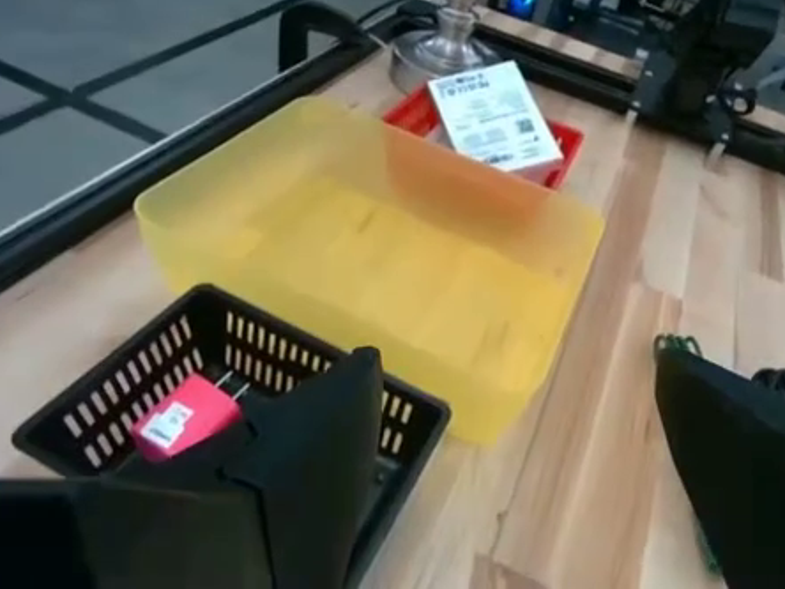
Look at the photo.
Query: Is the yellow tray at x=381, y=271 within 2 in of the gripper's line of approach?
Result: Nope.
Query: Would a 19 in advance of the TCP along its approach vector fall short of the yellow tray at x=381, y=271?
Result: Nope.
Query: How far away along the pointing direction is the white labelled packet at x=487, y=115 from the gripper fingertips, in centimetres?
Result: About 41.8 cm.
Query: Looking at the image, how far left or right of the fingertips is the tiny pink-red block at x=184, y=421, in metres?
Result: Left: 0.148 m.
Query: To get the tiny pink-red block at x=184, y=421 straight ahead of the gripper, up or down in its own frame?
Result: Down.
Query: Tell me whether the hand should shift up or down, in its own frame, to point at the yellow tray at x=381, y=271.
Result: Down.
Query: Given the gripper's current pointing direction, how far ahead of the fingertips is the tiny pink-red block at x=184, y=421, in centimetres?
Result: About 13.5 cm.
